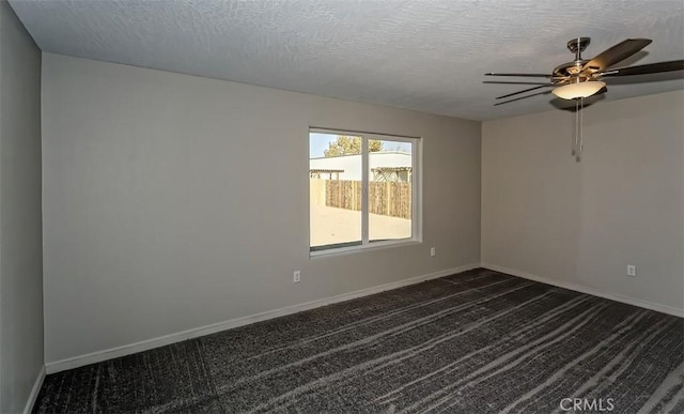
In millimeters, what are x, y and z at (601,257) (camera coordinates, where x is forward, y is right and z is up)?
(4031, 3223, -625)

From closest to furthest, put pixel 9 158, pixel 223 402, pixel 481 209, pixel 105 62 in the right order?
pixel 9 158 → pixel 223 402 → pixel 105 62 → pixel 481 209

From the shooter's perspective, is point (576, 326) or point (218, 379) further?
point (576, 326)

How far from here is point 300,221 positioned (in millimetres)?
3562

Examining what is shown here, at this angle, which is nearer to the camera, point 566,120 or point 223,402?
point 223,402

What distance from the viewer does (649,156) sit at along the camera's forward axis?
362 cm

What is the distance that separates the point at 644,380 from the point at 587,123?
3036 millimetres

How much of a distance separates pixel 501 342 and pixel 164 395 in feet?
8.85

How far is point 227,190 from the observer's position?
3.09 meters

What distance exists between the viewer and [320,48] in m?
2.33

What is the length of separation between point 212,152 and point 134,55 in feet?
3.03

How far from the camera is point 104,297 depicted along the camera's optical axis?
101 inches

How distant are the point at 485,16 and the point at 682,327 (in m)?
3.59

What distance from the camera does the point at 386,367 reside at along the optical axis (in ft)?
8.20

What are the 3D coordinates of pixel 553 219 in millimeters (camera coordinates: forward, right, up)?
(4480, 2917, -177)

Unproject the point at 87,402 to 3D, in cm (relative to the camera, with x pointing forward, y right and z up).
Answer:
(208, -164, -126)

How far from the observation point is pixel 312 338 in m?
2.96

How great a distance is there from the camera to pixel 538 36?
217 centimetres

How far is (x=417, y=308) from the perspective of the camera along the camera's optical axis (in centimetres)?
365

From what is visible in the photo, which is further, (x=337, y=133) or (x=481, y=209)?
(x=481, y=209)

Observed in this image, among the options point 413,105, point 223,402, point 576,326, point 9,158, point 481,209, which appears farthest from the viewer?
point 481,209

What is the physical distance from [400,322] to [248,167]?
218 centimetres

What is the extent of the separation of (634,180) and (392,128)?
2838 mm
